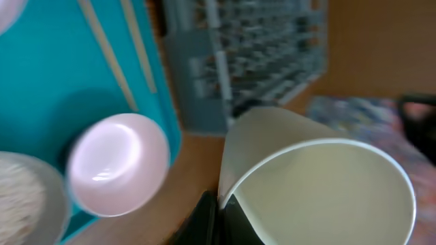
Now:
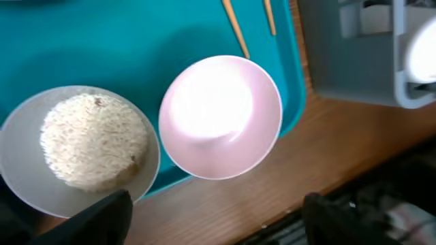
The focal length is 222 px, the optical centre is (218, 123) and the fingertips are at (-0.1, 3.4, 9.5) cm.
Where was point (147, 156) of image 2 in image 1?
[45, 212]
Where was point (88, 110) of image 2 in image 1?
out of view
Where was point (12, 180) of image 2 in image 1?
out of view
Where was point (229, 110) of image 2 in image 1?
[125, 153]
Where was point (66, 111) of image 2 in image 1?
out of view
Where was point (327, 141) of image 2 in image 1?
[197, 166]
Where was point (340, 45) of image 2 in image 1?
[199, 102]
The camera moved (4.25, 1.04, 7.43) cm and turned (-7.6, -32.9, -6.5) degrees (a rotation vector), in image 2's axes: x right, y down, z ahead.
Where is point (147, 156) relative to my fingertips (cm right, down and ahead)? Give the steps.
Same point in image 1: (45, 212)
Lens distortion: small
Corrected for the turn = (45, 212) rotated by (7.6, 32.9, 6.5) degrees = (196, 155)
Disparity in x = 196 − 147 = 49 px
Pixels from centre = 196 − 218 = -22 px
Depth = (focal length × move right − pixels from centre × move ahead) / disparity = (222 × 4.25 − (-22) × 7.43) / 49 = (943.5 − (-163.46)) / 49 = 1106.96 / 49 = 22.6 cm
Right of the camera = (x − centre x) × depth / focal length = (147 − 218) × 22.6 / 222 = -7.2 cm
Down from the camera = (y − centre y) × depth / focal length = (156 − 123) × 22.6 / 222 = 3.4 cm
Offset = (right, down, depth) − fingertips = (-7.2, 3.4, 22.6) − (-0.1, 3.4, 9.5) = (-7.1, 0.0, 13.1) cm
Would the fingertips close on that exact spot? no
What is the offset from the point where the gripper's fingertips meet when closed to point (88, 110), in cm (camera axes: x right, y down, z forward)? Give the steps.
Same point in image 1: out of view, so can't triangulate
Depth ≈ 21.2 cm
Right of the camera = (x − centre x) × depth / focal length = (88 − 218) × 21.2 / 222 = -12.4 cm
Down from the camera = (y − centre y) × depth / focal length = (110 − 123) × 21.2 / 222 = -1.2 cm
Offset = (right, down, depth) − fingertips = (-12.4, -1.2, 21.2) − (-0.1, 3.4, 9.5) = (-12.3, -4.6, 11.7) cm
Would the fingertips close on that exact spot? no
